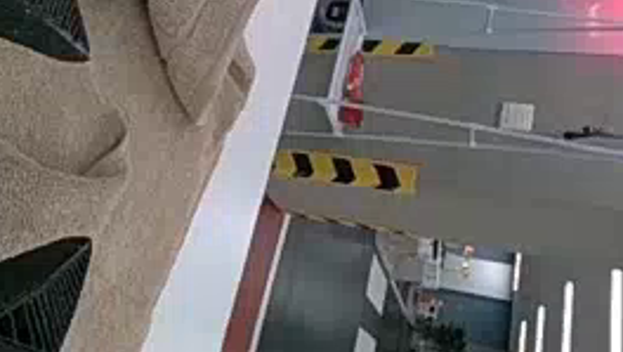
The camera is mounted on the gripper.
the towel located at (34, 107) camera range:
25 cm.
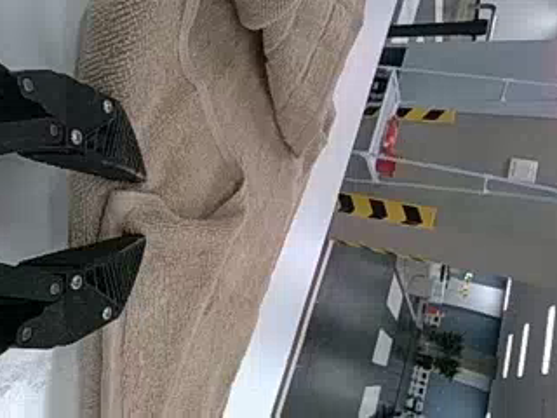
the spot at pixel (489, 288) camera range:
1163 cm.
